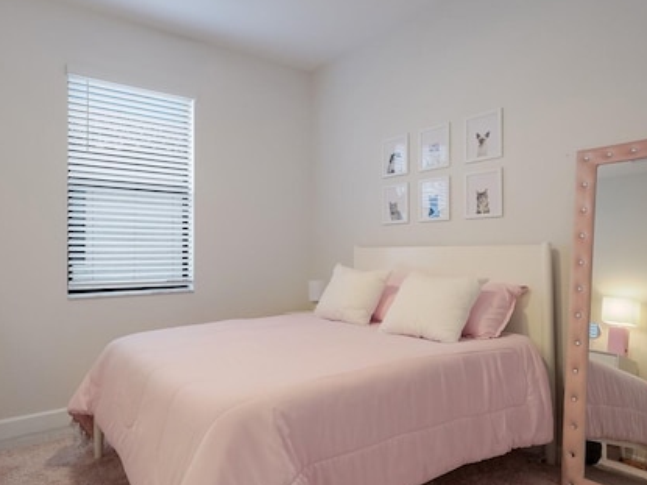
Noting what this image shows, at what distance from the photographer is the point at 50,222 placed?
2.61 m

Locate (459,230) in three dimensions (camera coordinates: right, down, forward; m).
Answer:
(0.87, -0.08, 2.98)

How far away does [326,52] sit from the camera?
3705 mm

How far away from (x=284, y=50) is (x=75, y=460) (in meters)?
3.30

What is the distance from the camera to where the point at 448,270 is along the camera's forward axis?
2.90 metres

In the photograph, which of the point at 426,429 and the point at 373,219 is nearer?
the point at 426,429

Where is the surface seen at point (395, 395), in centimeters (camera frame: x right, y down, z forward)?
(26, 59, 169)

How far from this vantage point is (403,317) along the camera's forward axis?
2.48 metres

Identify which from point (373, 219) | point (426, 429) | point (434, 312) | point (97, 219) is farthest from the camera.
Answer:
point (373, 219)

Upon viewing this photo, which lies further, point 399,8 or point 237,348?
point 399,8

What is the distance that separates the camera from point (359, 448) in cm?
153

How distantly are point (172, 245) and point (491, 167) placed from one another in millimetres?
2285

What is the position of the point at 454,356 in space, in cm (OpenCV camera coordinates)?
(57, 52, 202)

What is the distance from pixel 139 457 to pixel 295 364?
683 millimetres

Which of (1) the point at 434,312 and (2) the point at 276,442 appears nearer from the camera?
(2) the point at 276,442

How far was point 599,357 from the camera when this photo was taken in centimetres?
229

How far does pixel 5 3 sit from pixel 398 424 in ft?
10.6

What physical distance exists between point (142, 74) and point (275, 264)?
1845mm

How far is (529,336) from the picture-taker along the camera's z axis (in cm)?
255

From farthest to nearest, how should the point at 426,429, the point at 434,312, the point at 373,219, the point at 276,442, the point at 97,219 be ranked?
1. the point at 373,219
2. the point at 97,219
3. the point at 434,312
4. the point at 426,429
5. the point at 276,442

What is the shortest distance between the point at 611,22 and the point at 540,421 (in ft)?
6.61

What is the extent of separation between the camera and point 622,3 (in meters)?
2.36

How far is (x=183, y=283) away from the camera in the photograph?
3.27m
